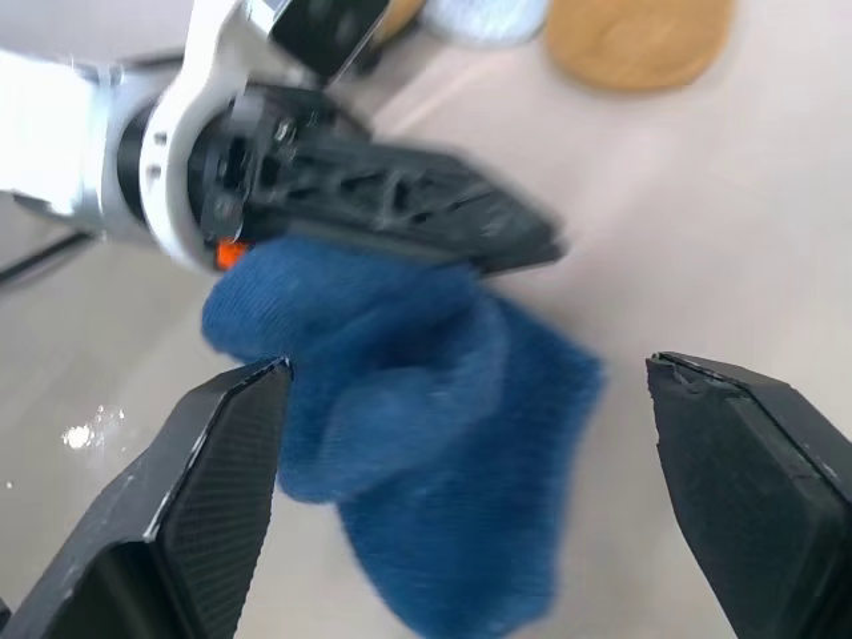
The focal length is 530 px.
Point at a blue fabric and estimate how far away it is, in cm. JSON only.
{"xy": [439, 406], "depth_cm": 12.6}
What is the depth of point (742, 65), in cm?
21.6
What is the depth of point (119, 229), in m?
0.17
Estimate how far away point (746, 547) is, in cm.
6.9
